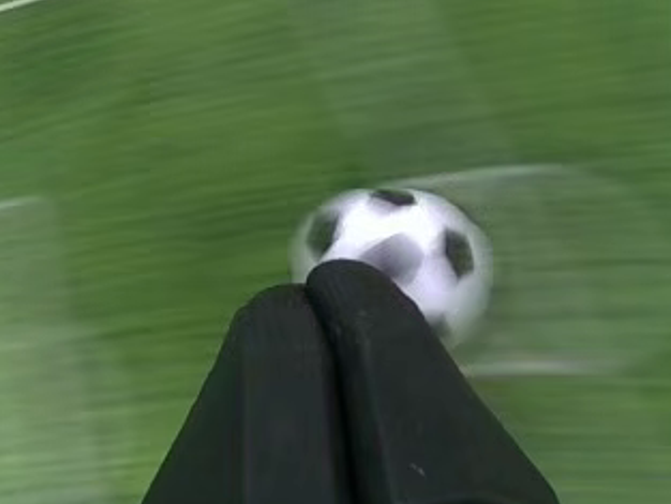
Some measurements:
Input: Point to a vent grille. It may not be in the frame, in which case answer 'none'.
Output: none
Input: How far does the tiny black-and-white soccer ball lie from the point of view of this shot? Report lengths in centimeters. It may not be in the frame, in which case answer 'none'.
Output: ~12.1 cm
